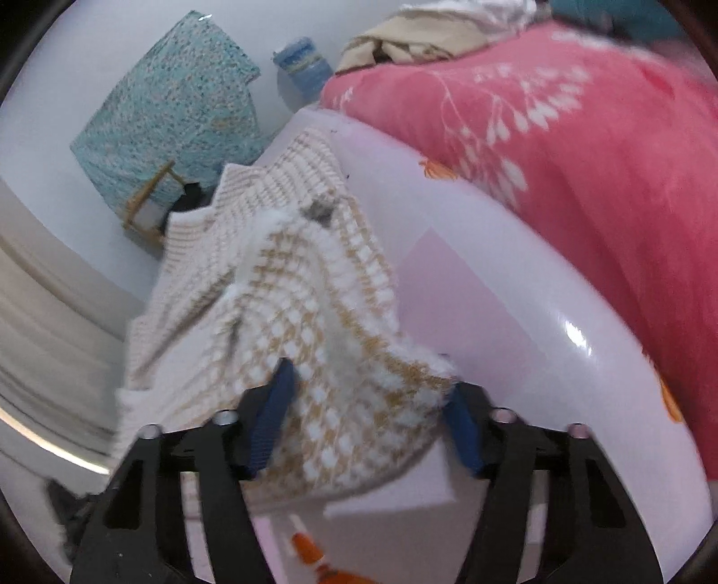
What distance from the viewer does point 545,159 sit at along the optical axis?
114 millimetres

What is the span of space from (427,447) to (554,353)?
69 mm

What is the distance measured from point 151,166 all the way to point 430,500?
2023 mm

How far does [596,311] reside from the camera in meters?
0.097

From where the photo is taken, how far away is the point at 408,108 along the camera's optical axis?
0.228 metres

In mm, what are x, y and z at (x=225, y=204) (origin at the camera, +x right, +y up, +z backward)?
(-216, 141, -369)

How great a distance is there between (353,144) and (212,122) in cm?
160.7

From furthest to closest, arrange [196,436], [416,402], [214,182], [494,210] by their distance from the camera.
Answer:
[214,182] → [494,210] → [416,402] → [196,436]

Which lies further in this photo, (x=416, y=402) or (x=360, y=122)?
(x=360, y=122)

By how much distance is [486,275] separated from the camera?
13.6cm

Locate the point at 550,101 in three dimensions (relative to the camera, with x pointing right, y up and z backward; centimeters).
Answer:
(12.9, 13.6, -12.4)

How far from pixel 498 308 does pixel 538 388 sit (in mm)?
44

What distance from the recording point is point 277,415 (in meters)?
0.092

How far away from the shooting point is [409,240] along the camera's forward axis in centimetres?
17.5

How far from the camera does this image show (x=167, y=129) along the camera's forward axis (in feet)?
3.735

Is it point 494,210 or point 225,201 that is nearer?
point 494,210

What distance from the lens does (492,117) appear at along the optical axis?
147mm

